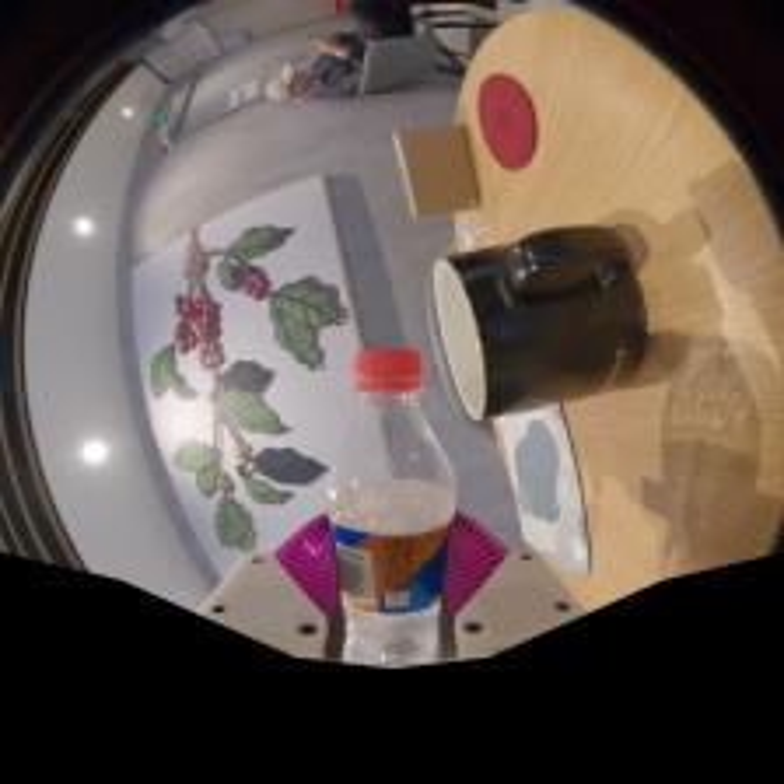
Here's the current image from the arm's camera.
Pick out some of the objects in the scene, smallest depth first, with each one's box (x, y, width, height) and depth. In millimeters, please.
1. black mug: [430, 228, 218, 192]; 116 mm
2. brown cardboard box: [392, 126, 88, 91]; 248 mm
3. coffee plant wall picture: [133, 178, 227, 400]; 1186 mm

